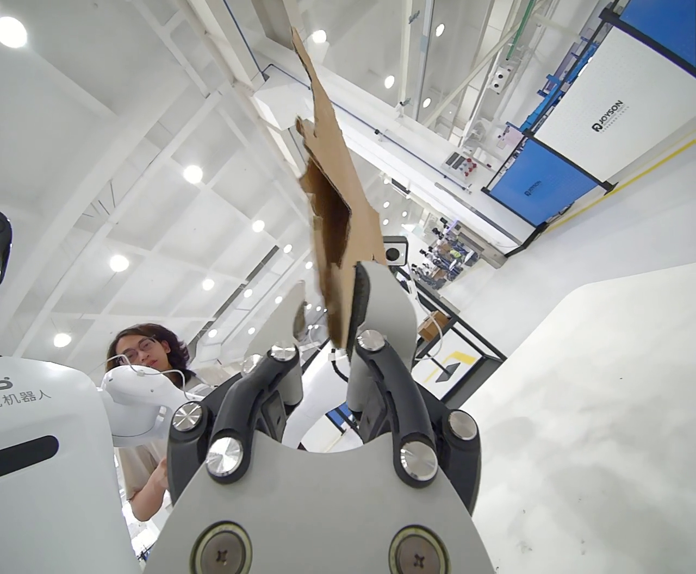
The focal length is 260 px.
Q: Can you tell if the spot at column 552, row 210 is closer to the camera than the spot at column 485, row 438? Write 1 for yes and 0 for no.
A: 0
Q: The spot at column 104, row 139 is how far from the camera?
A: I'd estimate 2.44 m.
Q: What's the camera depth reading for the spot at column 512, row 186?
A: It's about 3.50 m away.
